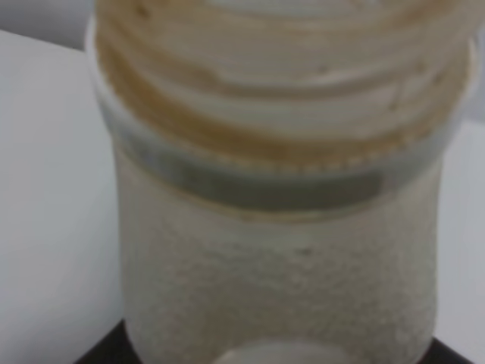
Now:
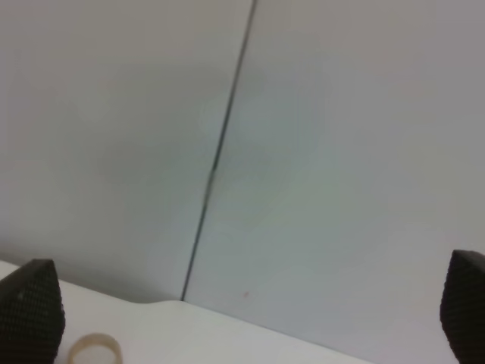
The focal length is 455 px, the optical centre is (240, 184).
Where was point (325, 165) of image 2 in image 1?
out of view
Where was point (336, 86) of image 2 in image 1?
out of view
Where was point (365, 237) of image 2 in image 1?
out of view
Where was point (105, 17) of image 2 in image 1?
out of view
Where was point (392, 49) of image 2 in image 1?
out of view
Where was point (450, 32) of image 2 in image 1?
out of view
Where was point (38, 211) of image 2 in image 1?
out of view
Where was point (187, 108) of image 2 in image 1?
out of view
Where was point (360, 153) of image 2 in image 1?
out of view
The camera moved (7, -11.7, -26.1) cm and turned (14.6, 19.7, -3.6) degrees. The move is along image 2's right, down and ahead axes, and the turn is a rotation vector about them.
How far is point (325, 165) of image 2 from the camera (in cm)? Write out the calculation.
Match in image 1: out of view, so can't triangulate
Depth by eye ≈ 41.0 cm
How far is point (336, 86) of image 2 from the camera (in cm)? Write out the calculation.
Match in image 1: out of view, so can't triangulate
Depth by eye ≈ 37.1 cm
